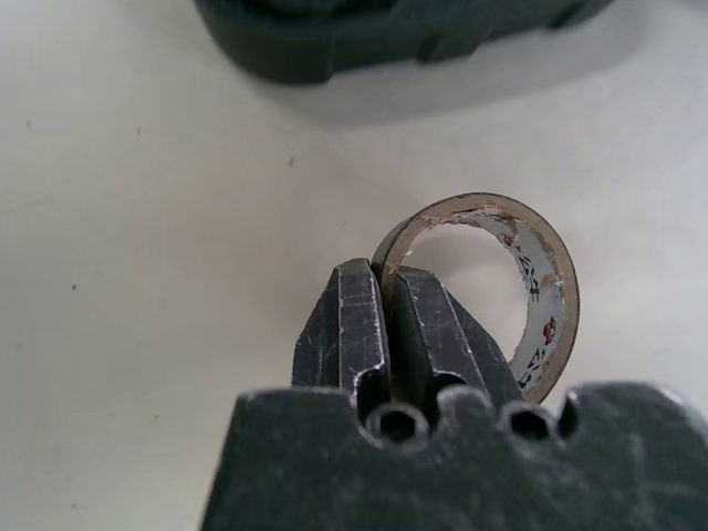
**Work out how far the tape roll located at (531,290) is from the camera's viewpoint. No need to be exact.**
Roughly 12 centimeters

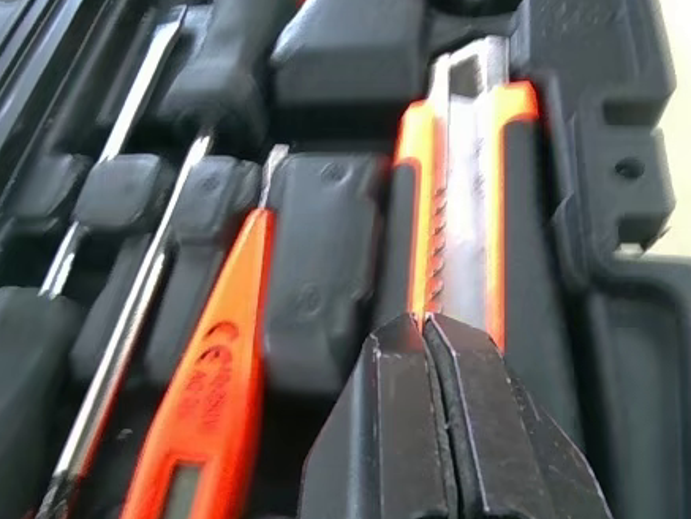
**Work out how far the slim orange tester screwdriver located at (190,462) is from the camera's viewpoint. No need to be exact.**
Roughly 10 centimeters

